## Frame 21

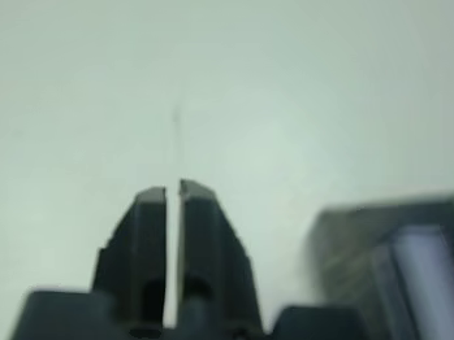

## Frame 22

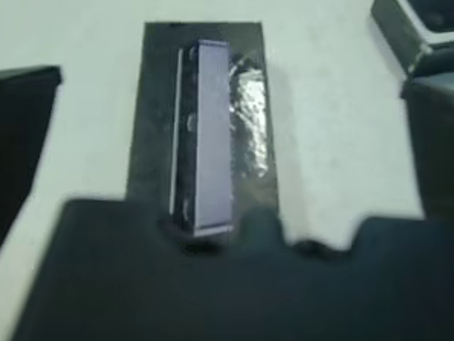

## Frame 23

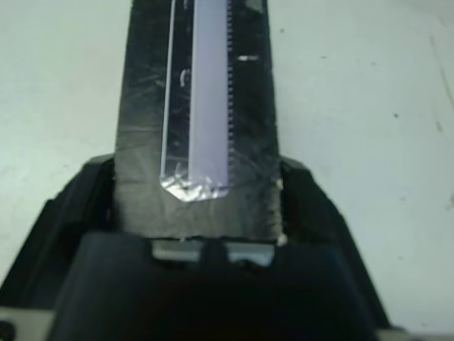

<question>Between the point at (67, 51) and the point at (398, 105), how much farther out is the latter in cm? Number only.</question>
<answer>7.6</answer>
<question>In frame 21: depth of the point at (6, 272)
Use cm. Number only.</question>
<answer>17.2</answer>
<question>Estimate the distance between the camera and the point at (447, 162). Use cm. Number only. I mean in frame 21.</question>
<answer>17.9</answer>
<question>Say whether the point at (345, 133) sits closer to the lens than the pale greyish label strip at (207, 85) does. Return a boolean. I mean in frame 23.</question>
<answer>False</answer>
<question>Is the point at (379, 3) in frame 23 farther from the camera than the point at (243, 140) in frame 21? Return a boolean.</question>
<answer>True</answer>
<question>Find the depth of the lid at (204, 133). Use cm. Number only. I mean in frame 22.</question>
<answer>16.5</answer>
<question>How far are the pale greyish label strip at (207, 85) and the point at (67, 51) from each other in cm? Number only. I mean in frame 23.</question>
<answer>11.2</answer>
